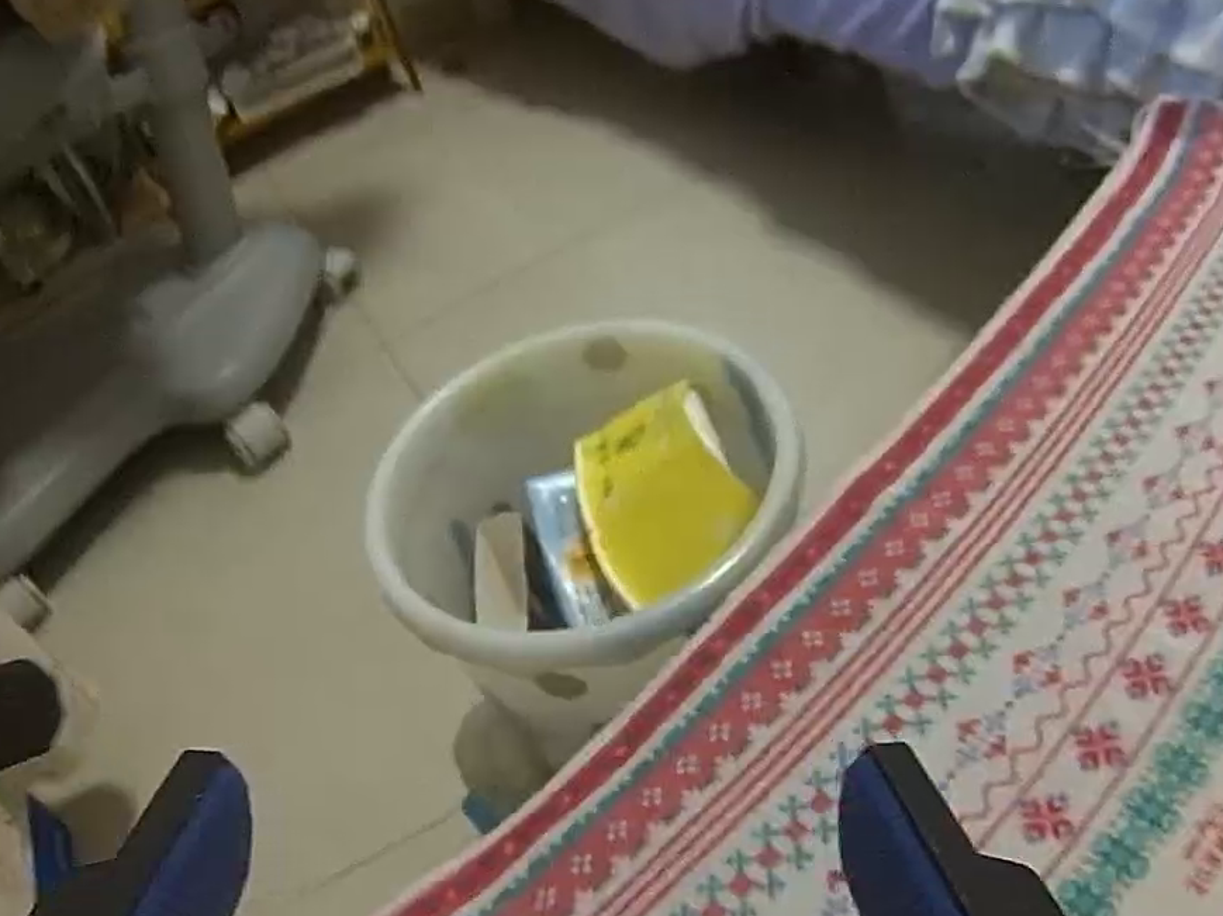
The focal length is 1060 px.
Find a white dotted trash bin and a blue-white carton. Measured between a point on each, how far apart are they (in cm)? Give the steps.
White dotted trash bin: at (434, 488), depth ≈ 52.8 cm
Blue-white carton: at (560, 538), depth ≈ 49.8 cm
Offset across the image ≈ 6.7 cm
Depth offset = 52.8 − 49.8 = 3.0 cm
Distance = √(offset across the image² + depth offset²) = √(6.7² + 3.0²) = 7.3 cm
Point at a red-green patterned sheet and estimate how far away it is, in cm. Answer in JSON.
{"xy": [1180, 657], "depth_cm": 26.4}
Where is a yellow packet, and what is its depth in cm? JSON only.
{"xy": [666, 495], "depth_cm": 46.7}
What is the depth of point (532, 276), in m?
1.144
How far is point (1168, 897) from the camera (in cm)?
21.9
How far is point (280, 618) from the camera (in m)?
0.889
